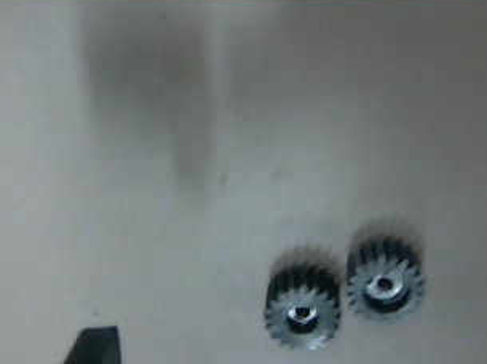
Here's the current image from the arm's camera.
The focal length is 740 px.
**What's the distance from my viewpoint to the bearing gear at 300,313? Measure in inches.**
approximately 8.4in

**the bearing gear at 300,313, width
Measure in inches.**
approximately 0.8in

